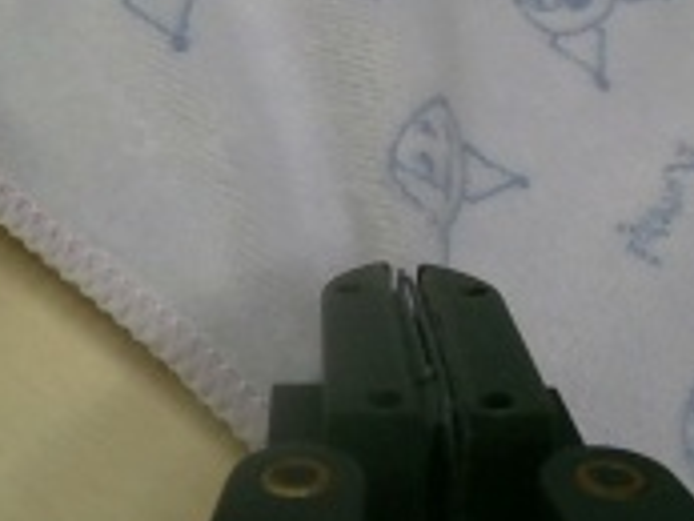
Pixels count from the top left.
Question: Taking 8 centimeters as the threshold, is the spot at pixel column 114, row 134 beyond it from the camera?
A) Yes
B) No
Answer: A) Yes

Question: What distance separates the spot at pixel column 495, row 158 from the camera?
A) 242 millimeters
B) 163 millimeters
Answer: B) 163 millimeters

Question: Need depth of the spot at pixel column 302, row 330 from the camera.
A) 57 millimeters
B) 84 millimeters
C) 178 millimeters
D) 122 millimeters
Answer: D) 122 millimeters

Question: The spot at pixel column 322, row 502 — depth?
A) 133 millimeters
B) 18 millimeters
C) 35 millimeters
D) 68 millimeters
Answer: D) 68 millimeters

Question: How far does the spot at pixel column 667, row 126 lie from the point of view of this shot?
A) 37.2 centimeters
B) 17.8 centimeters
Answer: B) 17.8 centimeters

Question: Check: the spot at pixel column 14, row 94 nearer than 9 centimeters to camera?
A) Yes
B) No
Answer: B) No

